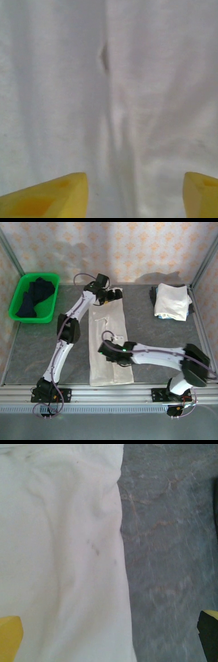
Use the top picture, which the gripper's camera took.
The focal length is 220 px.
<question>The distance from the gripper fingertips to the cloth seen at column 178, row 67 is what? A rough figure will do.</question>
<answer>around 10cm</answer>
